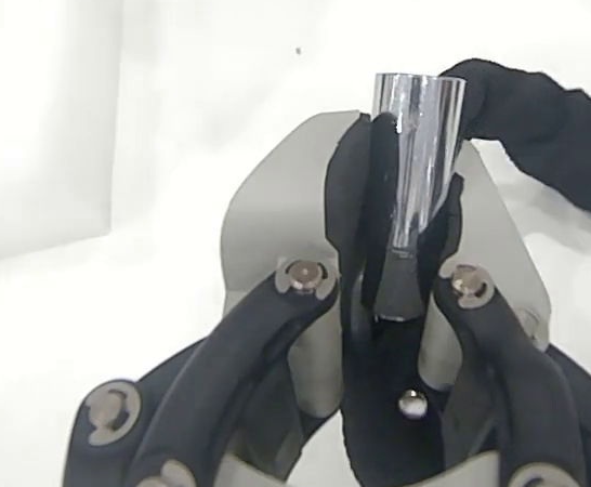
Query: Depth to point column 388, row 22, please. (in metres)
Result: about 0.254 m
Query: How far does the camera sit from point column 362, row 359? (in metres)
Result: about 0.113 m
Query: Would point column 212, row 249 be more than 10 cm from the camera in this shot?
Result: yes
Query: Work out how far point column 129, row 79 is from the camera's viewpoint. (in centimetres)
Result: about 27.7 cm
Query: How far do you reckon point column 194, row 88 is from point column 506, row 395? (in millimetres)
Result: about 230 mm
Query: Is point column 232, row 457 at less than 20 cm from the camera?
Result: yes
